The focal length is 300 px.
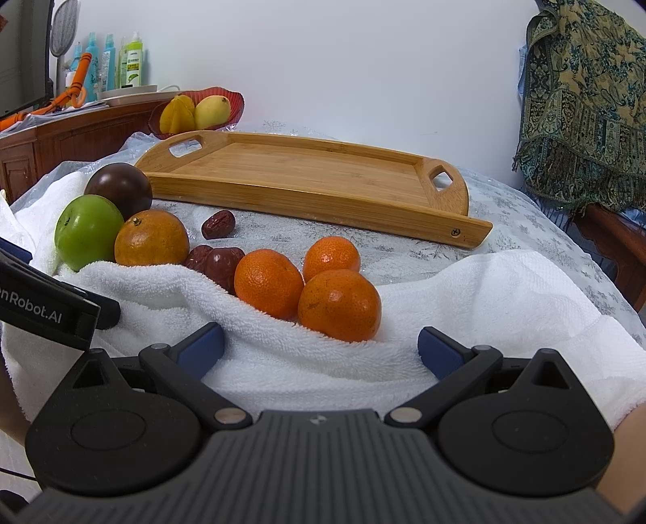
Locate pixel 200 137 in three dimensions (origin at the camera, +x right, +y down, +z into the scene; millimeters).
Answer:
(-184, -183, 408)

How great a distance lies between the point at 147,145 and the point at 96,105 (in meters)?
0.202

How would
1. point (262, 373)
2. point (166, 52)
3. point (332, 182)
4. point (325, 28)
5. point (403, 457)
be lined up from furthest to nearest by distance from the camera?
point (166, 52) > point (325, 28) > point (332, 182) > point (262, 373) > point (403, 457)

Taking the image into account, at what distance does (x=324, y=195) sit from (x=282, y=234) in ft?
0.153

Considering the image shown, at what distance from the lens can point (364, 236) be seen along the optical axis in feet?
0.805

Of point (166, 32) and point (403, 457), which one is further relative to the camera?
point (166, 32)

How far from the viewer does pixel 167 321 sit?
148mm

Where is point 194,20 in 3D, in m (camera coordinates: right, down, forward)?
(-0.381, -0.716, 0.636)

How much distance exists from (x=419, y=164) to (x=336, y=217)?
0.837 feet

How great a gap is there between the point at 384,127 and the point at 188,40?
659 mm

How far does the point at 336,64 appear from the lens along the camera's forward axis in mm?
666

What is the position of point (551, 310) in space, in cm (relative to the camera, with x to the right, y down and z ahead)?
(17.3, 4.0, 17.4)

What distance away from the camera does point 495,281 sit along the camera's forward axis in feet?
0.632

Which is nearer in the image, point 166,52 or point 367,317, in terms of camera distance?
point 367,317

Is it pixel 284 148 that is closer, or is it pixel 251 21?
pixel 284 148

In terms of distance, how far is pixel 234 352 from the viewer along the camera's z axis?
0.446 feet

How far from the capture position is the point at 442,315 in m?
0.168

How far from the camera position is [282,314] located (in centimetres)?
14.9

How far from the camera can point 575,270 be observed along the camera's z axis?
0.251 metres

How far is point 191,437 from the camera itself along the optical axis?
0.154ft

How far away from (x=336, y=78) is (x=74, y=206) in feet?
2.336

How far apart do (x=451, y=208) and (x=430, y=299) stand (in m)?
0.118

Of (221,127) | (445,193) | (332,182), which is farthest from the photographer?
(221,127)
